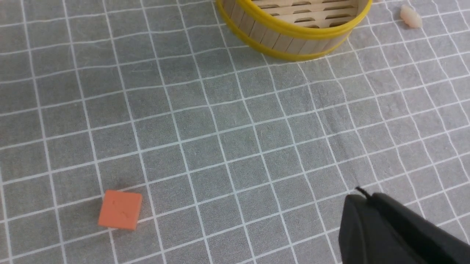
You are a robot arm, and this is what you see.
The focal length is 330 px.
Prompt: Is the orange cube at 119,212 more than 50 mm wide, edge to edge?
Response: no

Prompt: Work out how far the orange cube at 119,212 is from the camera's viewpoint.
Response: The distance between the lens and the orange cube at 119,212 is 33.4 cm.

